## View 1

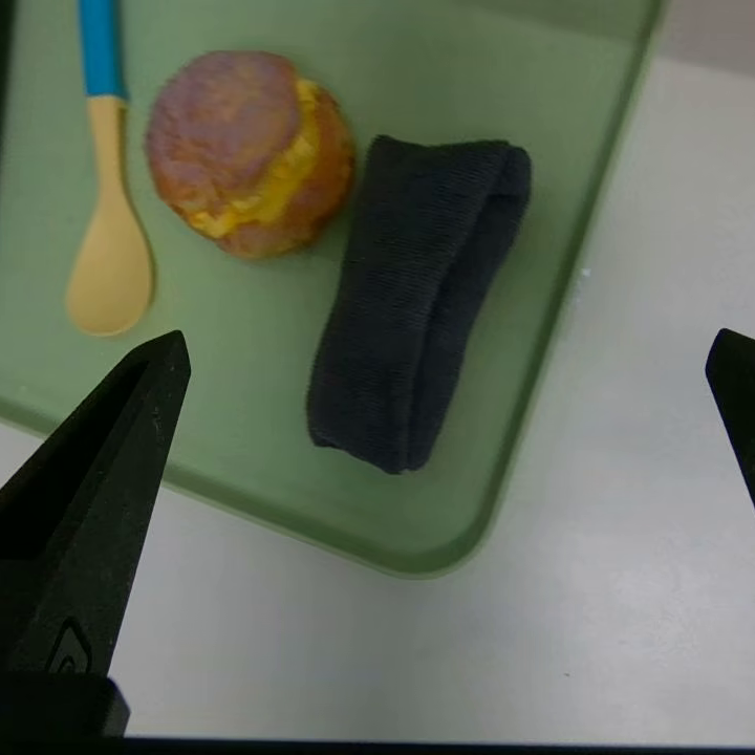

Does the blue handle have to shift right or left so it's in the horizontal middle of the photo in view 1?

right

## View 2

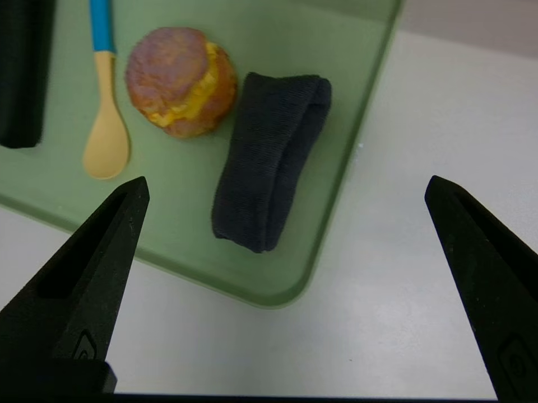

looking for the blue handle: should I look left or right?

left

